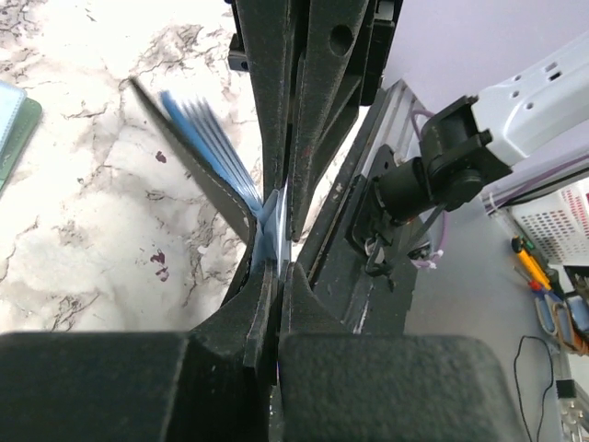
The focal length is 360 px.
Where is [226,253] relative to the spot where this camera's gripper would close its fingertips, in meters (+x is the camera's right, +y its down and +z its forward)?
(-0.047, 0.003, 0.127)

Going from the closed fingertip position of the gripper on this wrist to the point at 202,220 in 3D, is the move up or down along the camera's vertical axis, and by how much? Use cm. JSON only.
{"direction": "up", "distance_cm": 2.3}

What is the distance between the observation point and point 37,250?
0.20 m

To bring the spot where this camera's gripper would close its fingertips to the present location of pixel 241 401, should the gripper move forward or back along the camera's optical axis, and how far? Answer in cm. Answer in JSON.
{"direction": "back", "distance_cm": 9.1}

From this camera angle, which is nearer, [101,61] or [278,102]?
[278,102]

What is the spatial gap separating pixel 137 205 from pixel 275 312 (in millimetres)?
165

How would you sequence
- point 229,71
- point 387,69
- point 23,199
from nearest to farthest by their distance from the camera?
point 23,199 < point 229,71 < point 387,69

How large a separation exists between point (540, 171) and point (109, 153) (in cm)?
68.3

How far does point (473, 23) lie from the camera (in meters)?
0.55

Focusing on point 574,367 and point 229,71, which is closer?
point 229,71

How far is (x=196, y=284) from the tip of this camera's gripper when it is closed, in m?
0.12

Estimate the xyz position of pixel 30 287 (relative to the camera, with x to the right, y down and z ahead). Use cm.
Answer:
(-14.1, 3.3, 18.8)

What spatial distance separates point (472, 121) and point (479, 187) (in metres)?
0.06

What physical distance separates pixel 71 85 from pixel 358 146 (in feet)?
1.07

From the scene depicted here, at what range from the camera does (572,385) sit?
1.914ft

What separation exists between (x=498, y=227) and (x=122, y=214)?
69.0cm

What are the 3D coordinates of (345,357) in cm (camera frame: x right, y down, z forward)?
(0.4, 1.2, 3.3)

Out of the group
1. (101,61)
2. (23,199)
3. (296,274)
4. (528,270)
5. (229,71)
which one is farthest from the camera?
(528,270)

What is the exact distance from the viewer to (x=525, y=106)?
301 millimetres

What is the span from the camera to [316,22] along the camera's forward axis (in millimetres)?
120

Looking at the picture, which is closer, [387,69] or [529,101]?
[529,101]

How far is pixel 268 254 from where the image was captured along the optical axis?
136mm

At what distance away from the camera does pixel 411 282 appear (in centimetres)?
42.7

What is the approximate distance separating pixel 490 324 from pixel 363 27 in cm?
51.2

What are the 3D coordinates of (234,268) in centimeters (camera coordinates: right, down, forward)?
(-4.9, 3.3, 27.7)

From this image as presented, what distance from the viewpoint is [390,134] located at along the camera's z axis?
1.789ft

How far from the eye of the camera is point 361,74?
162mm
